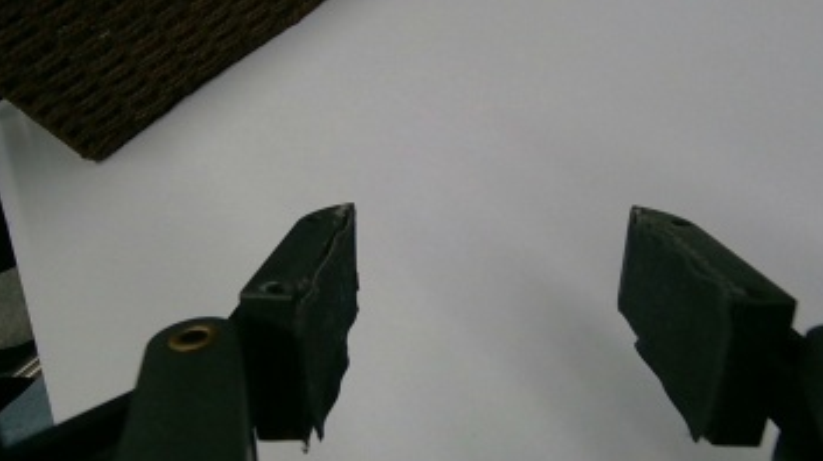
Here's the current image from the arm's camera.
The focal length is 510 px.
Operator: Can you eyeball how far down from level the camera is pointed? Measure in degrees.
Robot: 51
